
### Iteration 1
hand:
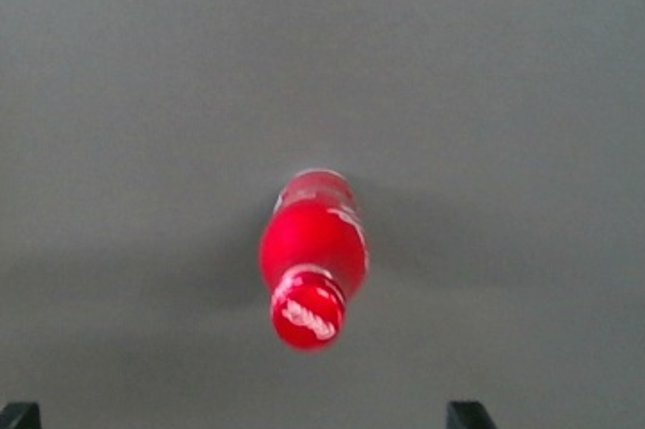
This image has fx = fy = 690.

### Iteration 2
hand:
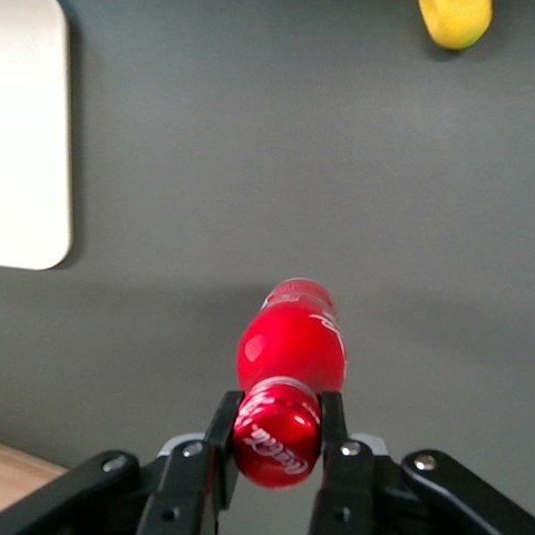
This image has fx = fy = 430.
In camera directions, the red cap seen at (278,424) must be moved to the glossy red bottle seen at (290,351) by 0.1 inches to the right, 0.4 inches up and 1.8 inches forward.
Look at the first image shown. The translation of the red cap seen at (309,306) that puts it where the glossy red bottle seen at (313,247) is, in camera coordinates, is 0.1 inches to the right, 0.7 inches up and 1.5 inches forward.
